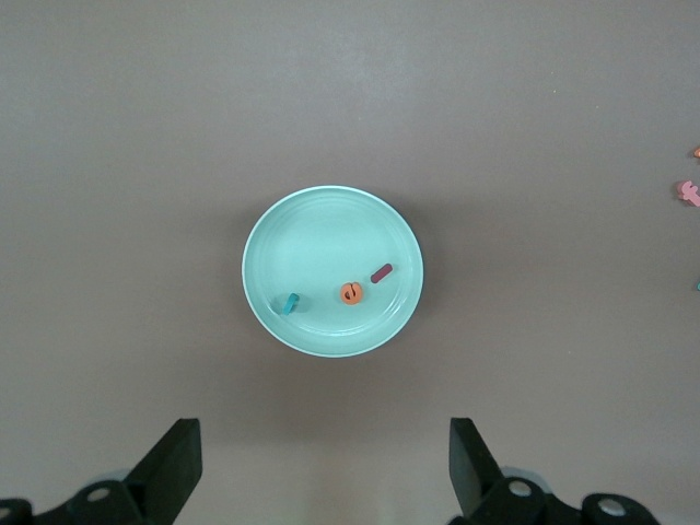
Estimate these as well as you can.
<question>How far does the green plate at (318,230) lie from the point of view of this shot?
A. 47 cm
B. 21 cm
C. 31 cm</question>
<answer>A</answer>
<question>So how far away from us is the surface at (86,162) in this picture?
A. 31 cm
B. 65 cm
C. 45 cm
D. 93 cm</question>
<answer>C</answer>
<question>Which one's further back, the surface at (529,464) or the surface at (416,72)?
A. the surface at (529,464)
B. the surface at (416,72)</question>
<answer>A</answer>
<question>Depth estimate for the surface at (84,255), please.
A. 16 cm
B. 33 cm
C. 23 cm
D. 48 cm</question>
<answer>D</answer>
<question>How far is the surface at (175,193) from where the picture was taken?
A. 46 cm
B. 98 cm
C. 22 cm</question>
<answer>A</answer>
<question>What's the distance to the surface at (233,129) from the camera position?
A. 205 cm
B. 44 cm
C. 95 cm
D. 20 cm</question>
<answer>B</answer>
<question>How much distance separates the camera from the surface at (37,114)?
A. 25 cm
B. 44 cm
C. 76 cm</question>
<answer>B</answer>
